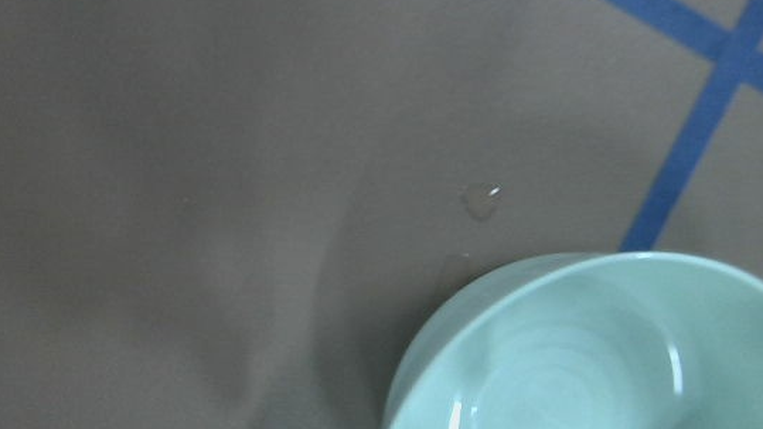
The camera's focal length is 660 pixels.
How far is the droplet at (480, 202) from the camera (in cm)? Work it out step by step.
True span ≈ 1.1 cm
Edges: (480, 184), (480, 221)
Span in pixels = 221 − 184 = 37 px
Depth = focal length × true span / span in pixels = 660 × 1.1 / 37 = 19.6 cm
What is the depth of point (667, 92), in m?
0.191
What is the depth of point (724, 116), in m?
0.194
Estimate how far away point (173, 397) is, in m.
0.184
